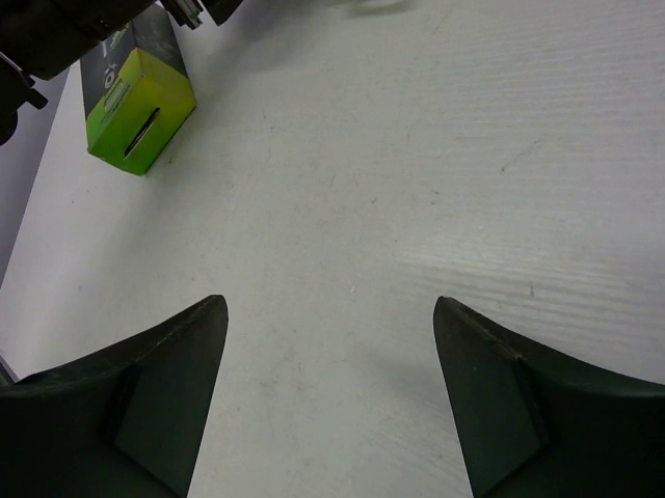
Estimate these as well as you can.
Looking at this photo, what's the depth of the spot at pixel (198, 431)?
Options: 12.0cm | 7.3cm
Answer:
12.0cm
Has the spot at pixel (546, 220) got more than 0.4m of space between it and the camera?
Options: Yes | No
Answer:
No
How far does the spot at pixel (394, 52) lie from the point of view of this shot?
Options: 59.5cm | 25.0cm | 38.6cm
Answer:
25.0cm
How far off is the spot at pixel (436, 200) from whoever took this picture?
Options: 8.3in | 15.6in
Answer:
8.3in
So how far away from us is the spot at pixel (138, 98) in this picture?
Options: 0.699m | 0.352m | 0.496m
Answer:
0.352m
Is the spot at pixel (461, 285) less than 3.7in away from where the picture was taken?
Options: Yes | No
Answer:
No
